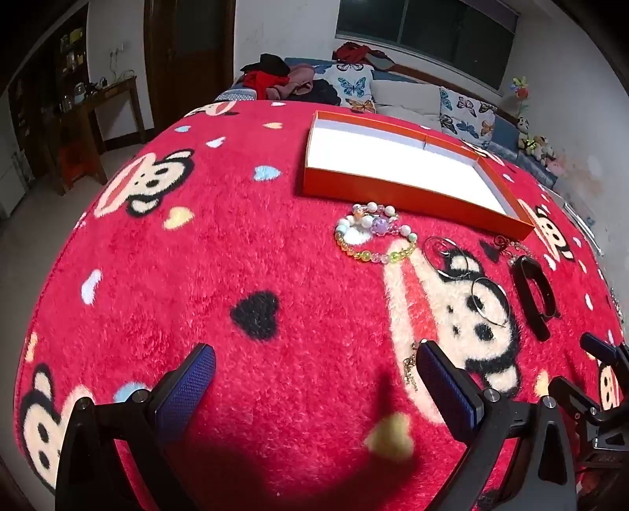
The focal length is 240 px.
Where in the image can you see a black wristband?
(534, 295)

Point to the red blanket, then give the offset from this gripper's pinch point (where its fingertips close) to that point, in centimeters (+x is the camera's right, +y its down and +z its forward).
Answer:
(235, 256), offset (-5.8, -4.7, 4.0)

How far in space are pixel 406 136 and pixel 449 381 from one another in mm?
371

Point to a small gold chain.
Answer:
(408, 367)

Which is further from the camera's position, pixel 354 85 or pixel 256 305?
pixel 354 85

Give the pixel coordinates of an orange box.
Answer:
[393,195]

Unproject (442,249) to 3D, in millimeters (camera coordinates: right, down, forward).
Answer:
(117, -22, 200)

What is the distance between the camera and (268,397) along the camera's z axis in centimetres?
11.7

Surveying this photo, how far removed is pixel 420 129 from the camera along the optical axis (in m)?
0.42

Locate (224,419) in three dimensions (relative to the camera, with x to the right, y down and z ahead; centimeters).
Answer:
(-4.9, 7.9, 10.6)

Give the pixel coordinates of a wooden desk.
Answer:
(88, 128)

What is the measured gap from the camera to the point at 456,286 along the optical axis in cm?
17.6

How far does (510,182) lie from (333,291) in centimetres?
49.2

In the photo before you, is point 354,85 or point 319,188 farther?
point 354,85

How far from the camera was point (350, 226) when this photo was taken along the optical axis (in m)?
0.20

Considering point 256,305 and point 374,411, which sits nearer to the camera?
point 374,411

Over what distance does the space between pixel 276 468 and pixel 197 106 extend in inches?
99.72

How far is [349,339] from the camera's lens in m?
0.14

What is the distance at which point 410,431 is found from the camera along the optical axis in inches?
4.31

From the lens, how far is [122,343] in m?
0.12

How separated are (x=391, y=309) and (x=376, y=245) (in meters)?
0.06

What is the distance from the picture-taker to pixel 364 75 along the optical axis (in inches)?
49.74
